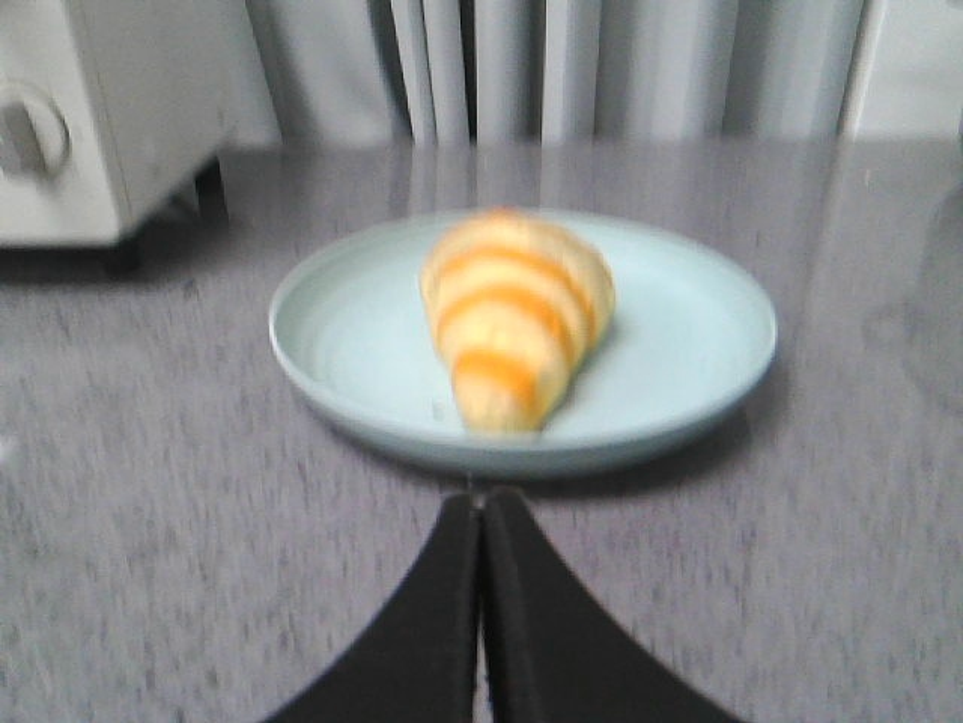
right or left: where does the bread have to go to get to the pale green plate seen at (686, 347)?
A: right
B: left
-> A
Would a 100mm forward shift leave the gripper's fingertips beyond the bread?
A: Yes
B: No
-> B
